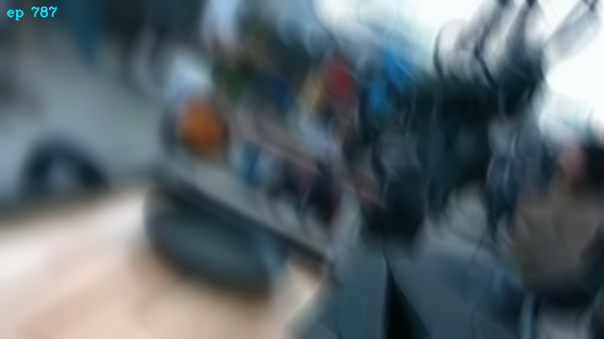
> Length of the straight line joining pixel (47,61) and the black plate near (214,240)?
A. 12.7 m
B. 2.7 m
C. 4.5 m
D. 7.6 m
C
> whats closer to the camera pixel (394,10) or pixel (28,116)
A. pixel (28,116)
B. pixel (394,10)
A
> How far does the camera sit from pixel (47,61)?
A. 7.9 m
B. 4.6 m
B
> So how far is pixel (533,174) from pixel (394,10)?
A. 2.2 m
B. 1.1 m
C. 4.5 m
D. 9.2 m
C
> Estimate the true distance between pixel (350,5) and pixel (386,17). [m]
0.4 m
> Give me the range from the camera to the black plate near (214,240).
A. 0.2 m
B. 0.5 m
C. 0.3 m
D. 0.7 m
D
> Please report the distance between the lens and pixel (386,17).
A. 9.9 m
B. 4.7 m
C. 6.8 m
B
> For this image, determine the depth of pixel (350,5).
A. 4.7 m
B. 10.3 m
A
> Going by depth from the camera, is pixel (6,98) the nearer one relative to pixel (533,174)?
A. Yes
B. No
B
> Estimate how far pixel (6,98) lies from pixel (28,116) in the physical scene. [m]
0.3 m
